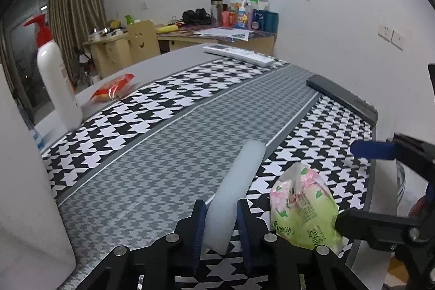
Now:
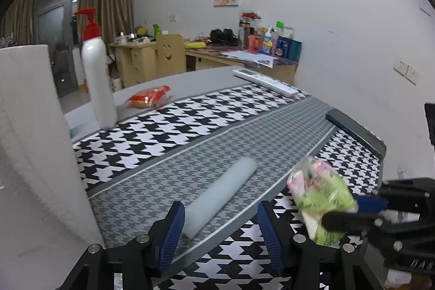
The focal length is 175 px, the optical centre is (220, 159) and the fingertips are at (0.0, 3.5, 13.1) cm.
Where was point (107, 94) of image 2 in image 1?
[67, 95]
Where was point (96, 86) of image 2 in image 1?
[55, 90]
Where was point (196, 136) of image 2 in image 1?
[158, 121]
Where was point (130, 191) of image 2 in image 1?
[93, 192]
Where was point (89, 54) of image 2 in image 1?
[43, 60]
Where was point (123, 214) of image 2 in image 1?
[87, 218]
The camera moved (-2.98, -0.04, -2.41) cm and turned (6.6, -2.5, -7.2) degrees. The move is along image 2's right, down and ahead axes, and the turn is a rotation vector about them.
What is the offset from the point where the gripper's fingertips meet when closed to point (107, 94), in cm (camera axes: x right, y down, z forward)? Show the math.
Same point in image 1: (67, 95)
Lens distortion: too large to triangulate
Estimated depth ≈ 20.7 cm
Right of the camera ≈ -16.7 cm
Down from the camera ≈ -9.7 cm
Offset = (right, down, depth) − fingertips = (-16.7, -9.7, 20.7) − (0.0, 3.5, 13.1) = (-16.7, -13.2, 7.6) cm
Between the fingers? no
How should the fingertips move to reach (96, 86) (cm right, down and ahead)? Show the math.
Same point in image 1: (55, 90)
Lens distortion: too large to triangulate
Estimated depth ≈ 18.5 cm
Right of the camera ≈ -17.4 cm
Down from the camera ≈ -10.3 cm
Offset = (right, down, depth) − fingertips = (-17.4, -10.3, 18.5) − (0.0, 3.5, 13.1) = (-17.4, -13.8, 5.4) cm
Between the fingers? no
